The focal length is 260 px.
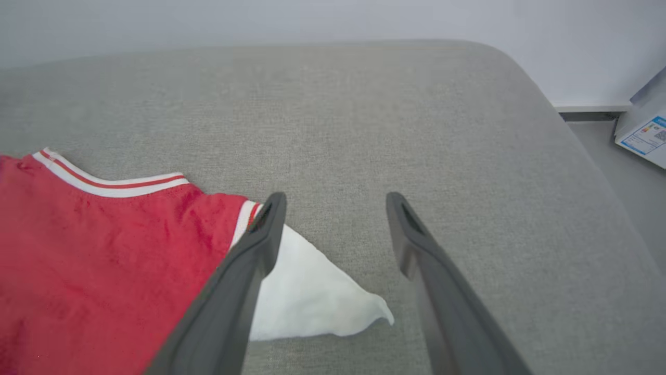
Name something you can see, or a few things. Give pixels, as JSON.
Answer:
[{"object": "printed label", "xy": [642, 130]}, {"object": "floor", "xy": [624, 177]}]

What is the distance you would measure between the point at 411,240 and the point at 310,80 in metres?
0.27

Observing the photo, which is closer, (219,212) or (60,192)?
(219,212)

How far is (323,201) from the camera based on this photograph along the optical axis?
216mm

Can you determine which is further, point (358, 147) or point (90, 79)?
point (90, 79)

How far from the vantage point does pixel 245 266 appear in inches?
2.86

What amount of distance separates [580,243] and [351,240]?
0.19m

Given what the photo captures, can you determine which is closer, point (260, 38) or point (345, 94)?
point (345, 94)

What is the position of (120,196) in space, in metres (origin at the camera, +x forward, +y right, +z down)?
(0.213, -0.180, 0.010)

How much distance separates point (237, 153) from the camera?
240 millimetres

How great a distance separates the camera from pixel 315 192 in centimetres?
22.0

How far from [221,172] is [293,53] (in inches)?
8.15

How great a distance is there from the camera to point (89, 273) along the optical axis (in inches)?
6.82

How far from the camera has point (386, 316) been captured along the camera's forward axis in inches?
6.61

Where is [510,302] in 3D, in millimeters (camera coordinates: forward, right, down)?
(181, 131, 87)

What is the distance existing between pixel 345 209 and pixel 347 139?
0.248 ft

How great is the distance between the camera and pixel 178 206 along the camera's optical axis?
0.657ft

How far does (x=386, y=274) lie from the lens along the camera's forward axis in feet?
0.62
